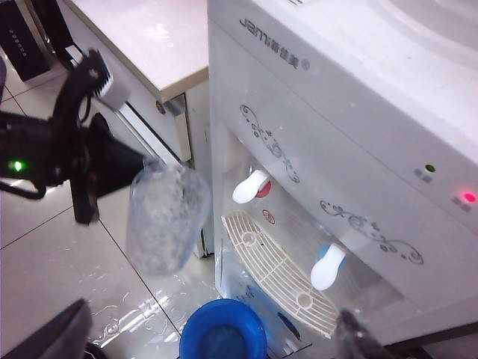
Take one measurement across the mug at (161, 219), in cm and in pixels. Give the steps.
Actual size ≈ 7.2 cm
Edges: (127, 211), (201, 229)
Apparent size = √((201 − 127)² + (229 − 211)²) = 76 px
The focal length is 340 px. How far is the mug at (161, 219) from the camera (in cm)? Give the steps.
Depth = focal length × actual size ÷ apparent size = 340 × 7.2 ÷ 76 = 32.2 cm
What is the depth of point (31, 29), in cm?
139.5
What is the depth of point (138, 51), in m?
0.486
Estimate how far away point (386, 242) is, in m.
0.249
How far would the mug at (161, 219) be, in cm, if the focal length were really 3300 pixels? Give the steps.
Depth = focal length × actual size ÷ apparent size = 3300 × 7.2 ÷ 76 = 312.6 cm
